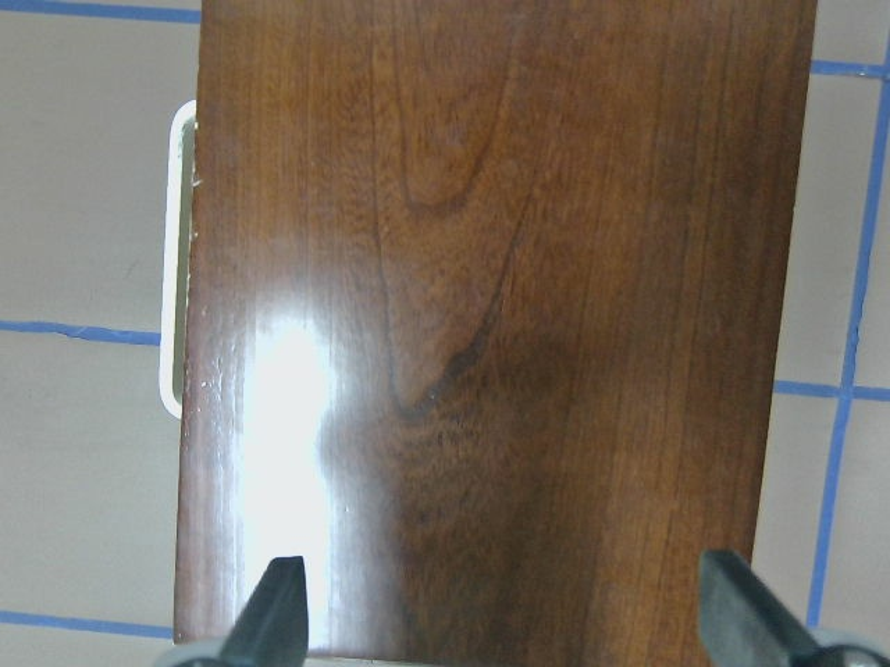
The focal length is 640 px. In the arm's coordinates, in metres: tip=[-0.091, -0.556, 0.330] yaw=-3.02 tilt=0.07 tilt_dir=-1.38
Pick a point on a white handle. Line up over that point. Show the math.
White handle: at (174, 184)
Spot straight below the gripper: (481, 454)
Gap right in the image ≈ -0.162 m
Gap up in the image ≈ 0.137 m
Image right, in the arm's axes = (cos(yaw), sin(yaw)) = (cos(-3.02), sin(-3.02)) = (-0.993, -0.121)
Image up, in the arm's axes = (-sin(yaw), cos(yaw)) = (0.121, -0.993)
Move = gap right × image right + gap up × image up = -0.162 × (-0.993, -0.121) + 0.137 × (0.121, -0.993) = (0.177, -0.116) m
New position = tip + move = (-0.091, -0.556) + (0.177, -0.116) = (0.086, -0.672) m
Length of the move = √(0.177² + (-0.116)²) = 0.212 m
Already lined up (within 0.02 m)? 0.212 ≥ 0.02, so no
